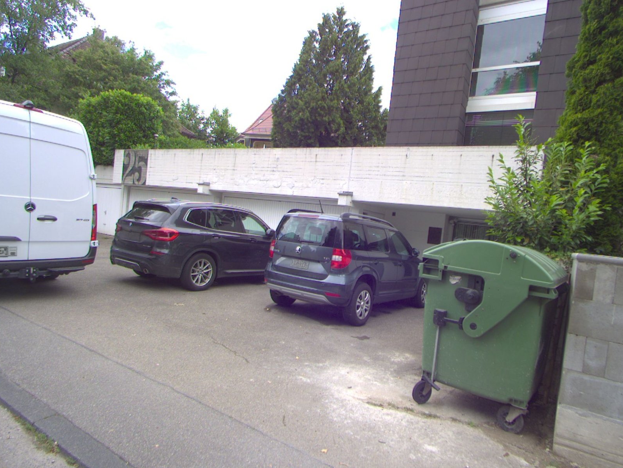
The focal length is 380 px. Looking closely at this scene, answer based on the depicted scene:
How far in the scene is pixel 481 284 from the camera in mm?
2980

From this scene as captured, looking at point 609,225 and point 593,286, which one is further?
point 609,225

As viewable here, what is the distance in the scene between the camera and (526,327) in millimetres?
2786

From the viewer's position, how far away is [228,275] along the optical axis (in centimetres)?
797

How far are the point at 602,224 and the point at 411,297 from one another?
403 centimetres

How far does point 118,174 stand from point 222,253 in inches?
413

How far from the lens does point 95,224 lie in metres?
6.34

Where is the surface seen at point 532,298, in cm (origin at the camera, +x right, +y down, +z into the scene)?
(164, 46, 275)

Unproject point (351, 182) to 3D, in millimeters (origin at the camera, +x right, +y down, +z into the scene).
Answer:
(1045, -1275, 9892)

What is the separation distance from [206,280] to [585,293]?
20.7 ft

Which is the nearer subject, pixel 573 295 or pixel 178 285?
pixel 573 295

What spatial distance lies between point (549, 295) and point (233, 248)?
6.19 metres

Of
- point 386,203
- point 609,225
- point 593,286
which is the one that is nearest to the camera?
point 593,286

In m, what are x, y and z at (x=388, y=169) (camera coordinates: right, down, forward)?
(1.89, -1.53, 9.35)

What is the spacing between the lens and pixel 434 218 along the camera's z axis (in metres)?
10.9

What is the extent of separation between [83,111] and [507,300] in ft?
62.8

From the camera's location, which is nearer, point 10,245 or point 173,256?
point 10,245

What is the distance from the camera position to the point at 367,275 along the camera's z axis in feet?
20.4

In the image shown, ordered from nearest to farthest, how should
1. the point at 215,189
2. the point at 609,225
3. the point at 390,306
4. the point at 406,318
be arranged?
the point at 609,225, the point at 406,318, the point at 390,306, the point at 215,189

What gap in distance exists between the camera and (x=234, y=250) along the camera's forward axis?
7977mm

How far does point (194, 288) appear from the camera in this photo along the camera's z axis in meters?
7.27

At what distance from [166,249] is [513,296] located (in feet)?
18.4

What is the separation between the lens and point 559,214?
4.04m
